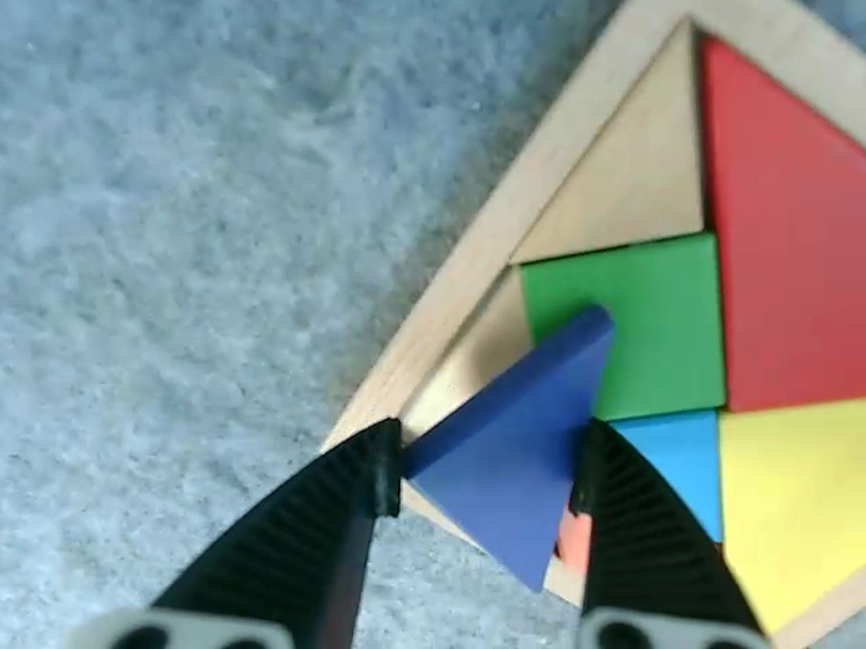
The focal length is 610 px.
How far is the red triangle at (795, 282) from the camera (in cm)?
11.9
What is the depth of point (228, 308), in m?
0.14
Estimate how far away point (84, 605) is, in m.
0.19
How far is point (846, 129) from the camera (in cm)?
10.2
